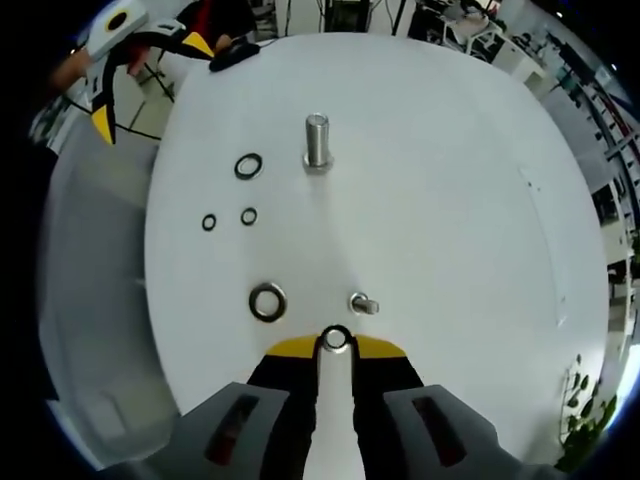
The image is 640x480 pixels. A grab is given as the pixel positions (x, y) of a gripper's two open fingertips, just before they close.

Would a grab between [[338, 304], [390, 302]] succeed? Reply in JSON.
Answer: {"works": true}

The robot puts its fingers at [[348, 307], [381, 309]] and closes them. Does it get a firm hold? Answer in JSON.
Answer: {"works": true}

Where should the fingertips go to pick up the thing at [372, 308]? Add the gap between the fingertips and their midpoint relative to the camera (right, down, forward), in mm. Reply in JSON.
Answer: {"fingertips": [[347, 304], [382, 307]], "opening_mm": 28, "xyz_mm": [30, 48, 160]}

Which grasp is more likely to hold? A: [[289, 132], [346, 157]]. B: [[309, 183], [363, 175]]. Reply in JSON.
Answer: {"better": "A", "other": "misses"}

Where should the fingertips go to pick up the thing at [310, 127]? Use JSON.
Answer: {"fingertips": [[295, 146], [340, 145]]}

